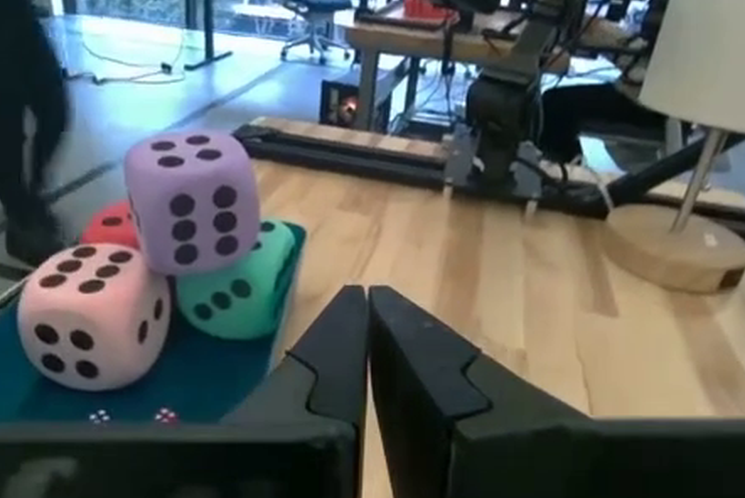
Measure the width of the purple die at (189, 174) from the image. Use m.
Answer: Just about 0.080 metres.
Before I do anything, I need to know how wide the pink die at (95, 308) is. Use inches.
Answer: That'd be about 4.0 inches.
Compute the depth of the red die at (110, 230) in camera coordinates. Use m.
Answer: Close to 0.431 metres.
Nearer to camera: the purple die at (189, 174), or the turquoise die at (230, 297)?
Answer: It's the purple die.
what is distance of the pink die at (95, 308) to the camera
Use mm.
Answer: It's roughly 352 millimetres from the lens.
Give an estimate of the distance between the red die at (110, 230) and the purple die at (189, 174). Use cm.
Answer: Roughly 12.2 centimetres in a straight line.
